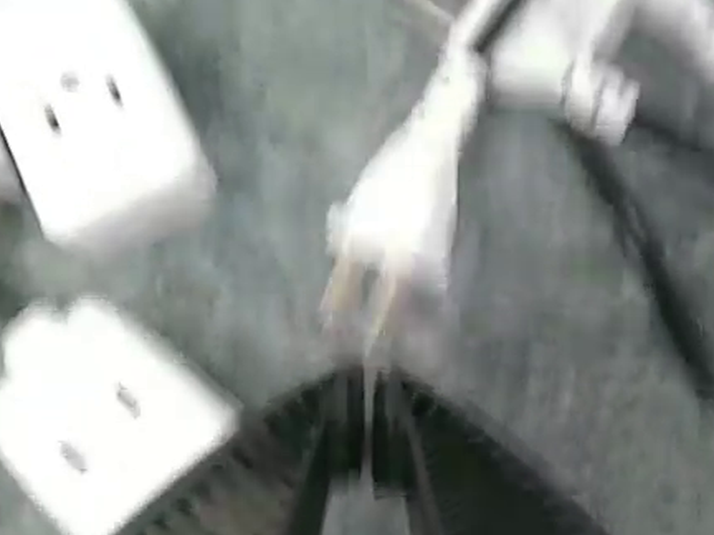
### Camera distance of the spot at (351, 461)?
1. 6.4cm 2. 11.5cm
2

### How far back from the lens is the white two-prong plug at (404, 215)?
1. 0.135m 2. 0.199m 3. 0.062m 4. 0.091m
1

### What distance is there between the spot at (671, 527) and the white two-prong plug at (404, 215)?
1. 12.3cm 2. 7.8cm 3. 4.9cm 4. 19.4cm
2

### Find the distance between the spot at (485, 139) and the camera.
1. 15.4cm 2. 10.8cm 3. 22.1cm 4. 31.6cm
1

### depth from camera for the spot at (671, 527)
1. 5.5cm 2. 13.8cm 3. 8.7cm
2

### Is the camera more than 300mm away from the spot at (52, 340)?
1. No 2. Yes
1

